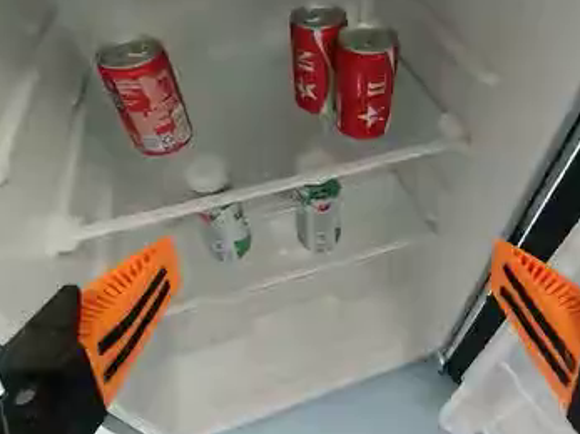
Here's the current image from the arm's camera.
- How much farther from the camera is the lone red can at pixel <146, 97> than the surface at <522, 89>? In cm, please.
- 6.3 centimeters
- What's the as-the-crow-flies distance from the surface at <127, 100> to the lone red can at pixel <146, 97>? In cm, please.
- 1.7 centimeters
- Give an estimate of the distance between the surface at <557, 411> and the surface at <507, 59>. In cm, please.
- 29.9 centimeters
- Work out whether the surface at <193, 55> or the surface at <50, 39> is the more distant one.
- the surface at <193, 55>
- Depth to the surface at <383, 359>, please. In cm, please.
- 64.5 centimeters
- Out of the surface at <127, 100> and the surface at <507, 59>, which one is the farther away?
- the surface at <127, 100>
